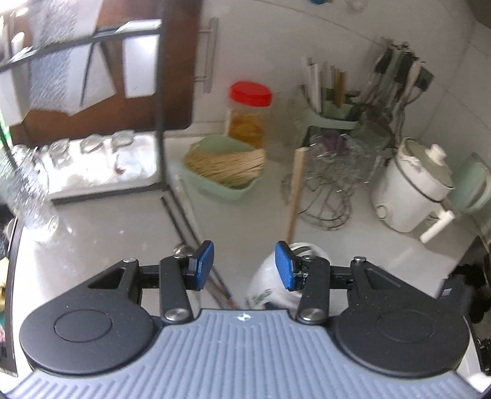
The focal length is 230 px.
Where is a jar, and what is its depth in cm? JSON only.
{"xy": [251, 98], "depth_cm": 43.7}
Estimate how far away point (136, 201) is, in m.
0.407
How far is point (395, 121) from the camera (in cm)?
74.0
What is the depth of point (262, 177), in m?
0.523
